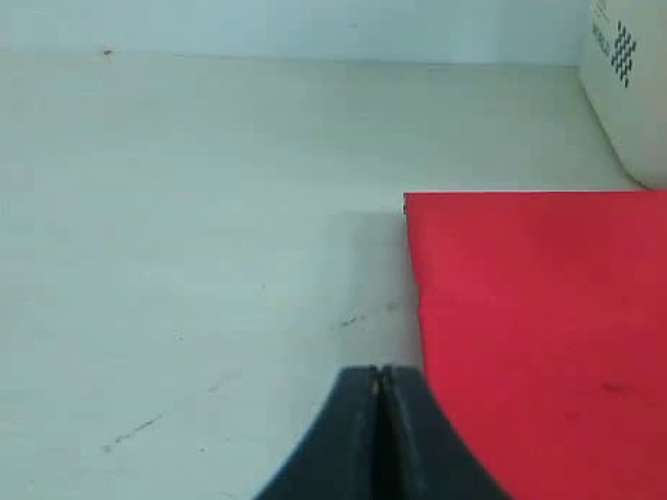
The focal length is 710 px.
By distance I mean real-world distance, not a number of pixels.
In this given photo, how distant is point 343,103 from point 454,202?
0.20 m

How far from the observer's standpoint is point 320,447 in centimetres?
8.9

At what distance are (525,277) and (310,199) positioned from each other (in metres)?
0.16

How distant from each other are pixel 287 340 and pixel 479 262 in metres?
0.12

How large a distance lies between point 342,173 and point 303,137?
0.06 metres

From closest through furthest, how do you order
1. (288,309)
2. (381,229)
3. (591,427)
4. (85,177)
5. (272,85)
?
(591,427), (288,309), (381,229), (85,177), (272,85)

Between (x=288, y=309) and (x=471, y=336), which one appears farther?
(x=288, y=309)

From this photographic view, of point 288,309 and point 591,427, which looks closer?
point 591,427

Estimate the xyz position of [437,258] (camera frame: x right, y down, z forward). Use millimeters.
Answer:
(59, 5, 400)

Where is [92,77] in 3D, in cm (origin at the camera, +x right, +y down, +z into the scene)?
(-21.0, -15.2, 63.6)

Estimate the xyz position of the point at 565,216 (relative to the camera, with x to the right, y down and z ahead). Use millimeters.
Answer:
(145, -21, 435)

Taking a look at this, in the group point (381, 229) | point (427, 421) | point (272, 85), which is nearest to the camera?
point (427, 421)

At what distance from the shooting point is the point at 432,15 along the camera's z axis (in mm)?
637

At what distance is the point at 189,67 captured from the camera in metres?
0.65

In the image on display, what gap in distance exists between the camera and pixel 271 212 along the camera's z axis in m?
0.47

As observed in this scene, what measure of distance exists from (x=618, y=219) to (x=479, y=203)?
87 mm

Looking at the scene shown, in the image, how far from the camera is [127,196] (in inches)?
18.97

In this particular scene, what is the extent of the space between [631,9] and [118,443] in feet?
1.36

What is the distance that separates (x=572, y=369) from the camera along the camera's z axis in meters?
0.34

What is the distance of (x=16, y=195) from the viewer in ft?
1.58

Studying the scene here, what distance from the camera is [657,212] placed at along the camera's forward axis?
1.436ft

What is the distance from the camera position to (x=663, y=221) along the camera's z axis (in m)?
0.43

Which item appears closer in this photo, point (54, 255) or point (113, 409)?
point (113, 409)
